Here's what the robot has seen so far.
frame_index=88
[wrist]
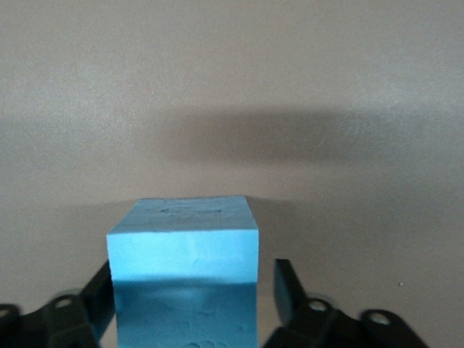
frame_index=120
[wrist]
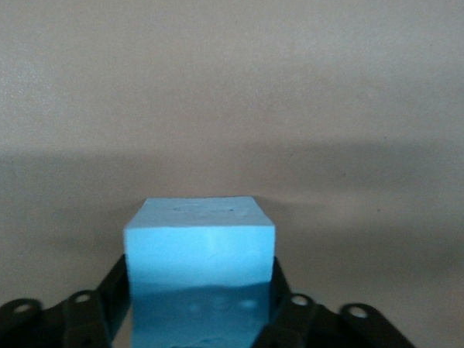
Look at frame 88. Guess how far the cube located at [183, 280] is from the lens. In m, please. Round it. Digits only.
0.12

